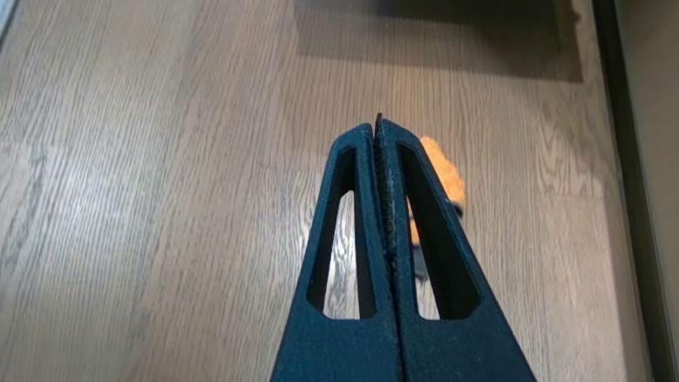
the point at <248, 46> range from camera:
82 cm
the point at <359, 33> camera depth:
84 cm
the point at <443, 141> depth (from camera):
79 cm
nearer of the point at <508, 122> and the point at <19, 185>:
the point at <19, 185>
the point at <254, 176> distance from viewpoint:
74 cm
